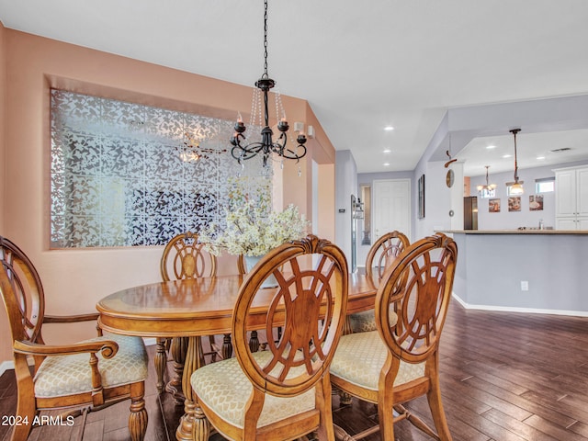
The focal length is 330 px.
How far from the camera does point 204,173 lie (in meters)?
3.61

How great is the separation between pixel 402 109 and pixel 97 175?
11.8 feet

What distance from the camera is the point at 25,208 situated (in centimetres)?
256

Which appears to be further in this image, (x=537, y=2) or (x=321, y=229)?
(x=321, y=229)

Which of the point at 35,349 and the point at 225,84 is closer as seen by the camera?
the point at 35,349

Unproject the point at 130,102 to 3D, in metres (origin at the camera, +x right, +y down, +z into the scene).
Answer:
(-1.56, -1.13, 3.21)

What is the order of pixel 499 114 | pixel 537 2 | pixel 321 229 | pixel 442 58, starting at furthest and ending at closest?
pixel 321 229 > pixel 499 114 > pixel 442 58 > pixel 537 2

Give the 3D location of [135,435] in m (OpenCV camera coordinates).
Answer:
(-0.67, 0.91, 1.41)

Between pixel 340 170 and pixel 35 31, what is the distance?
501 cm

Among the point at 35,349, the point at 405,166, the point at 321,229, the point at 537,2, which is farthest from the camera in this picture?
the point at 405,166

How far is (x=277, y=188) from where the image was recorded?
12.8ft

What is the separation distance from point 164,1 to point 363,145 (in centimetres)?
455

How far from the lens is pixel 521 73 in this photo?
3320mm

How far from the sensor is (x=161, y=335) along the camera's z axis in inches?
52.4

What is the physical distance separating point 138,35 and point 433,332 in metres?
2.95

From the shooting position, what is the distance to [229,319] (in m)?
1.37

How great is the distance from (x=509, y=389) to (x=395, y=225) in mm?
7080

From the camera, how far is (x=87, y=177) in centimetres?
298

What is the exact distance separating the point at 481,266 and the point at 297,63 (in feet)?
11.3

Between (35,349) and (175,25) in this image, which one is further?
(175,25)

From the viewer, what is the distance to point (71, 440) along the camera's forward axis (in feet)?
5.39

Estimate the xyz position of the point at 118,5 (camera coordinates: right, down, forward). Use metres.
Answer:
(-1.21, -1.48, 2.31)

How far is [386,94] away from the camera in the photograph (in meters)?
3.83
